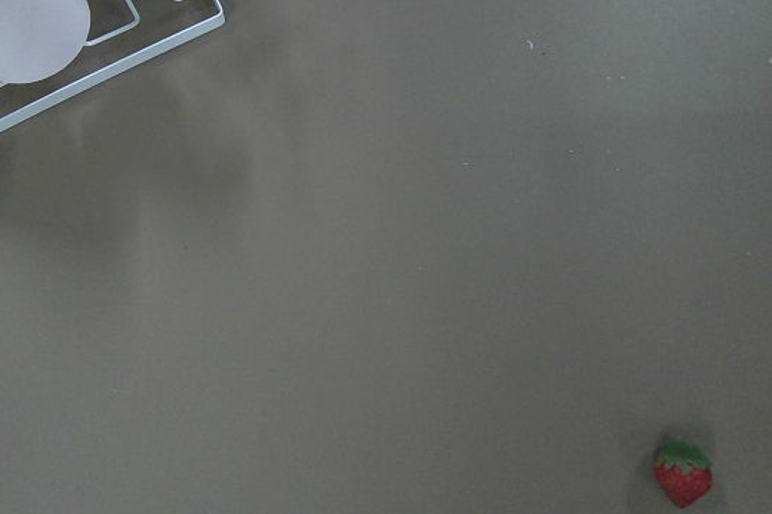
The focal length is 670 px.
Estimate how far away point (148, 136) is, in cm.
46.5
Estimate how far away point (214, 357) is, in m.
0.42
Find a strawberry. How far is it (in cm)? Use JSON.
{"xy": [681, 467], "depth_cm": 38.5}
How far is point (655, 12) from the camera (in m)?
0.49
